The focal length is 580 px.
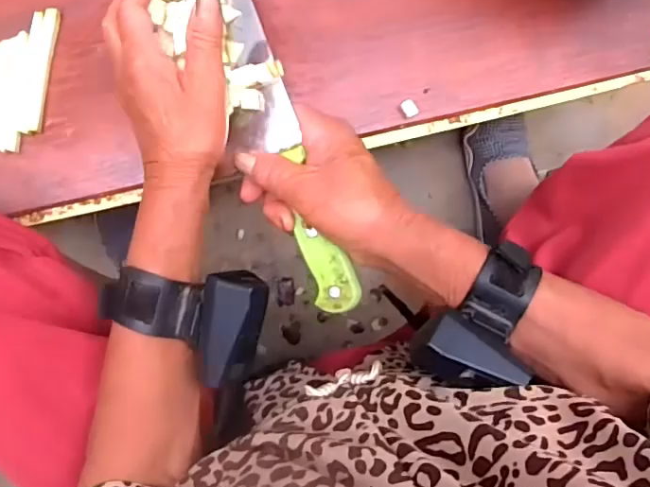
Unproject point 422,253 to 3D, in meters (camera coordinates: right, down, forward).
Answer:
(0.057, 0.007, 0.339)

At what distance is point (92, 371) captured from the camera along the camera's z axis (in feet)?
1.176

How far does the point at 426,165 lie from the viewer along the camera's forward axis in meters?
0.722

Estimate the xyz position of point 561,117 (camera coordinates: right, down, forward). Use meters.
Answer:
(0.321, -0.162, 0.729)

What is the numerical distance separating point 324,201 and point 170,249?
0.095 m

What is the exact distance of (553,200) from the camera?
412 millimetres

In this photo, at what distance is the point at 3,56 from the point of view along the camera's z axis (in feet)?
1.278

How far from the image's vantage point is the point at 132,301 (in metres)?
0.330

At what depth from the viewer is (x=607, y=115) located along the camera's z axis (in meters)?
0.749

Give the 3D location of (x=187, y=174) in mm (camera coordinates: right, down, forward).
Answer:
(-80, -38, 330)

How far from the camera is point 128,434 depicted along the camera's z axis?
1.050 feet

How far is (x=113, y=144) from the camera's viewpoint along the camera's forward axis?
41.8cm

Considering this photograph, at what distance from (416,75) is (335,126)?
11.7cm

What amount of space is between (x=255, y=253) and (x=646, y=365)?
0.498m

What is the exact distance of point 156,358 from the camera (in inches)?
13.07
